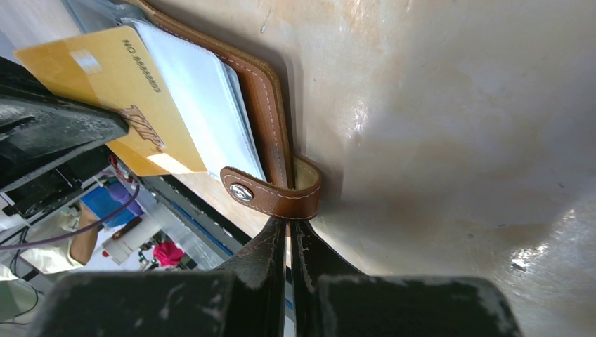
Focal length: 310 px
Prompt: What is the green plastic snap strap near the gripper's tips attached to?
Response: The snap strap isn't green plastic but brown and leather-like, and it is attached to a brown holder with cards in it.

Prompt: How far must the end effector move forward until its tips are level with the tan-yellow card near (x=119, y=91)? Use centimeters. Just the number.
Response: 3.4

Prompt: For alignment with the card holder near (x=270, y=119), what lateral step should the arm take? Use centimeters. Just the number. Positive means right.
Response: -0.5

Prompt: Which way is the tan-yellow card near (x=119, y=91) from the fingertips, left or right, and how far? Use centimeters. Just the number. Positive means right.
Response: -7.6

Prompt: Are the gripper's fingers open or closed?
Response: The gripper's fingers look closed, with their tips nearly together.

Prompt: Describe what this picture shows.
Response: A black gripper reaches toward the snap strap of a brown leather-like card holder on a shiny, pale surface, with a yellow card and white cards beside it and a cluttered background at the left.

